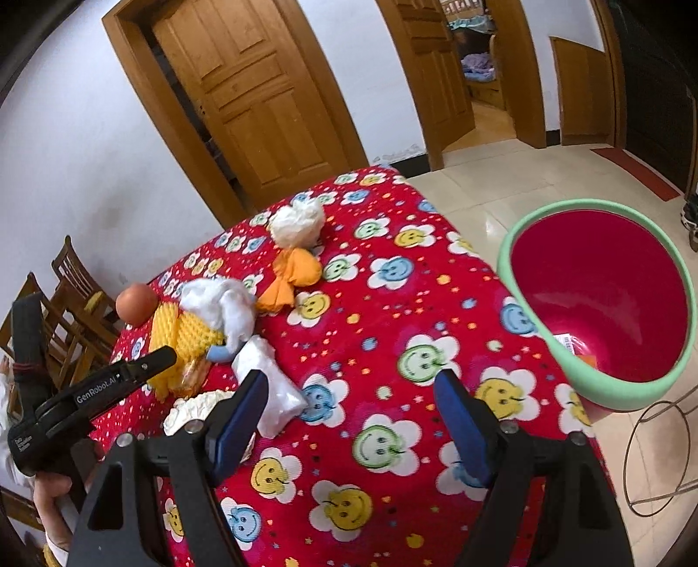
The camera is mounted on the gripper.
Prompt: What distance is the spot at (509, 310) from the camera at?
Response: 15.7 cm

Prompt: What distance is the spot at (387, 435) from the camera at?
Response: 13.6 cm

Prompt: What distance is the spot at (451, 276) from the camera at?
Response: 19.1 cm

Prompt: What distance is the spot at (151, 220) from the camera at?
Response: 135.1 cm

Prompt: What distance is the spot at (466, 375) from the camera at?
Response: 14.2 cm

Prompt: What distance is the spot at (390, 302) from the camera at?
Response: 19.7 cm

